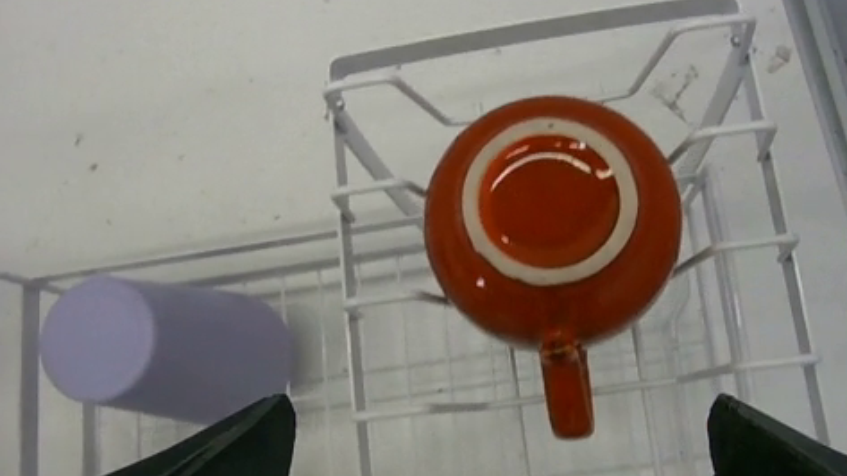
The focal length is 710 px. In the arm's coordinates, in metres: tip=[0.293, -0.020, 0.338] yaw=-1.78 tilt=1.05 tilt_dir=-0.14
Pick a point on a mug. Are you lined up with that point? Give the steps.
Mug: pixel (552, 208)
Spot straight below the gripper: (554, 407)
Error right in the image ≈ 0.011 m
Error up in the image ≈ 0.051 m
Image right, in the arm's axes = (cos(yaw), sin(yaw)) = (cos(-1.78), sin(-1.78)) = (-0.208, -0.978)
Image up, in the arm's axes = (-sin(yaw), cos(yaw)) = (0.978, -0.208)
Move = error right · image right + error up · image up = 0.011 · (-0.208, -0.978) + 0.051 · (0.978, -0.208) = (0.048, -0.021) m
Goal = tip + move = (0.293, -0.020) + (0.048, -0.021) = (0.341, -0.041) m
Distance to move = √(0.048² + (-0.021)²) = 0.052 m
Lined up (within 0.02 m)? 0.052 ≥ 0.02, so no
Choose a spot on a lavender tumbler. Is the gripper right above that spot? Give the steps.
Lavender tumbler: pixel (178, 351)
Spot straight below the gripper: (554, 407)
Error right in the image ≈ -0.177 m
Error up in the image ≈ 0.023 m
Image right, in the arm's axes = (cos(yaw), sin(yaw)) = (cos(-1.78), sin(-1.78)) = (-0.208, -0.978)
Image up, in the arm's axes = (-sin(yaw), cos(yaw)) = (0.978, -0.208)
Move = error right · image right + error up · image up = -0.177 · (-0.208, -0.978) + 0.023 · (0.978, -0.208) = (0.059, 0.168) m
Goal = tip + move = (0.293, -0.020) + (0.059, 0.168) = (0.352, 0.148) m
Distance to move = √(0.059² + 0.168²) = 0.178 m
Lined up (within 0.02 m)? 0.178 ≥ 0.02, so no
